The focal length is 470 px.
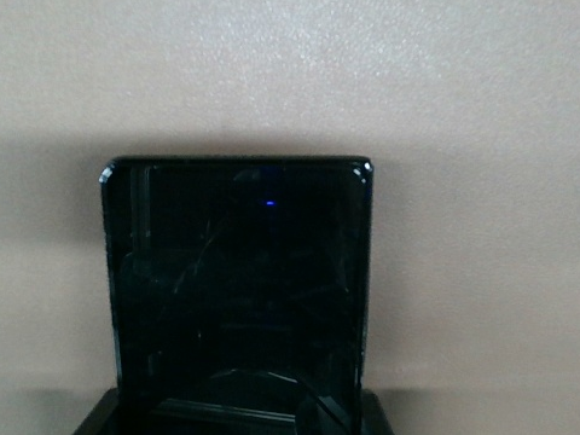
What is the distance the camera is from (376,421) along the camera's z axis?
13.1 cm

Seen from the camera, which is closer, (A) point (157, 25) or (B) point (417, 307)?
(A) point (157, 25)

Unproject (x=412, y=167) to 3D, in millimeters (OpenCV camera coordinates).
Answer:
(34, -14, 133)

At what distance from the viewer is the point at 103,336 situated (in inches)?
5.44

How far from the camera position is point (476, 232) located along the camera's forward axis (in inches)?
5.44

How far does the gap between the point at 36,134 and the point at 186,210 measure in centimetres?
4.8

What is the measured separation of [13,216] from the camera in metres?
0.129

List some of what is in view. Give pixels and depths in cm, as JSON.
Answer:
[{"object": "long slim black phone", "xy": [239, 312], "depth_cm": 12.1}]

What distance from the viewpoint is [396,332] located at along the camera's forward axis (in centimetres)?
14.4

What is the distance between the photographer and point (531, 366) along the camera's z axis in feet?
0.488

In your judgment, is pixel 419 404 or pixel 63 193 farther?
pixel 419 404

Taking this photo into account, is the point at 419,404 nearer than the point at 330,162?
No

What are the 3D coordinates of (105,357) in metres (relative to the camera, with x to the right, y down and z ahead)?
(-0.057, 0.043, 0.140)

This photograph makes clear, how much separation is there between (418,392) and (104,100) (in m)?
0.128

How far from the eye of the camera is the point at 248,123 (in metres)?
0.127

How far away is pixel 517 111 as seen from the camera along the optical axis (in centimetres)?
13.1

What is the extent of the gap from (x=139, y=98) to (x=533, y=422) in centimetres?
15.8

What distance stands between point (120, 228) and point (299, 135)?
5.3 centimetres
